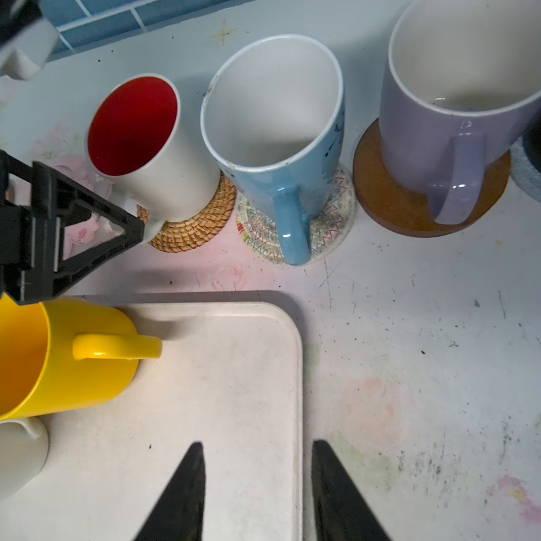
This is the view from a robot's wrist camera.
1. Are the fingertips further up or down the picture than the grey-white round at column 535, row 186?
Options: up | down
down
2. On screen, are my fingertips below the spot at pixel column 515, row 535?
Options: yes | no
no
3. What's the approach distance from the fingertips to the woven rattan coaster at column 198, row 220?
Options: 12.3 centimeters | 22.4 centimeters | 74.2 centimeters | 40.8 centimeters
22.4 centimeters
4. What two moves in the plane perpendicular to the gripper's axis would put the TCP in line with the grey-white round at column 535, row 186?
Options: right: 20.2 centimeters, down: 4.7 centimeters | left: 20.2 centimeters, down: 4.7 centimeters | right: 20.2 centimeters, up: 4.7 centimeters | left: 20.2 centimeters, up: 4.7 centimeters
right: 20.2 centimeters, up: 4.7 centimeters
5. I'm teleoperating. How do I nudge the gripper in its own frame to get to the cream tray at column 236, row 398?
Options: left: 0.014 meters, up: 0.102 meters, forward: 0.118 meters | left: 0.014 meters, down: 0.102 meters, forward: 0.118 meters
left: 0.014 meters, down: 0.102 meters, forward: 0.118 meters
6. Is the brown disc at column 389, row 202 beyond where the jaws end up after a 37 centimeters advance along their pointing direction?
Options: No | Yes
No
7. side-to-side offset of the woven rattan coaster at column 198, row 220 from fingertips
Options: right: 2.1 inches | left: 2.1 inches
left: 2.1 inches
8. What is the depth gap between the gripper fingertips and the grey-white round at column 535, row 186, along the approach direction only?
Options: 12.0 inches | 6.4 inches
6.4 inches
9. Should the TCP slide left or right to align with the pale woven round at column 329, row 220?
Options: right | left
right
